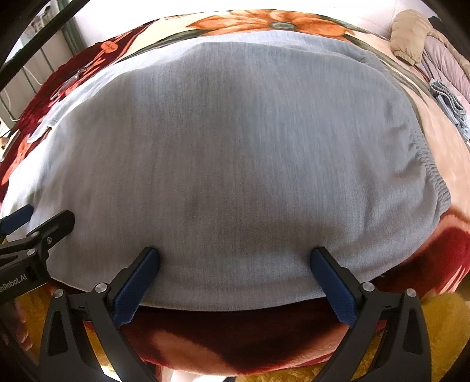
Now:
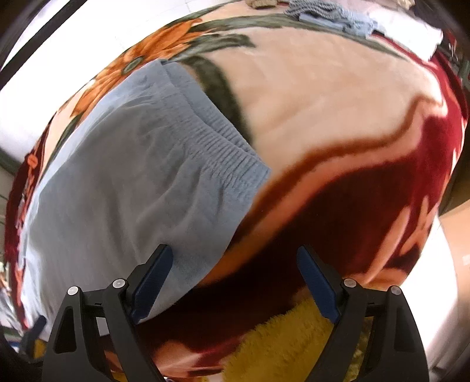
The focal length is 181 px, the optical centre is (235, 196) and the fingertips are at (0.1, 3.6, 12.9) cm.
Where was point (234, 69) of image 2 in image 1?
[422, 114]
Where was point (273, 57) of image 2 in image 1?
[437, 124]
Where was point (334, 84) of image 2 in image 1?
[458, 169]
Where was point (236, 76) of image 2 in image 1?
[424, 122]
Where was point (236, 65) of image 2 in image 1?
[423, 112]
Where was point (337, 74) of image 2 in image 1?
[459, 164]
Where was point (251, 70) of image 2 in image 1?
[430, 124]
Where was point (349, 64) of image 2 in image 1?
[463, 160]
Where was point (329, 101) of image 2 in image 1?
[456, 179]
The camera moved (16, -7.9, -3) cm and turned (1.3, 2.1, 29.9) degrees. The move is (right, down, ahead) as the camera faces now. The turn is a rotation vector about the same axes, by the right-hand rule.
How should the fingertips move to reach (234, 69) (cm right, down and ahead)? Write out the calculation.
Same point in image 1: (422, 114)
Lens distortion: too large to triangulate
Depth by eye ≈ 16.1 cm
Right of the camera ≈ -0.1 cm
Down from the camera ≈ -13.8 cm
From the fingertips = (right, down, depth) - fingertips = (-0.1, -13.8, 16.1) - (0.1, 3.6, 12.9) = (-0.2, -17.4, 3.2) cm
Between the fingers? no
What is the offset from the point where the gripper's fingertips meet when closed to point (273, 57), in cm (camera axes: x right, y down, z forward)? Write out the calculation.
Same point in image 1: (437, 124)
Lens distortion: too large to triangulate
Depth by eye ≈ 15.9 cm
Right of the camera ≈ 4.4 cm
Down from the camera ≈ -16.0 cm
From the fingertips = (right, down, depth) - fingertips = (4.4, -16.0, 15.9) - (0.1, 3.6, 12.9) = (4.3, -19.6, 3.0) cm
Between the fingers? no
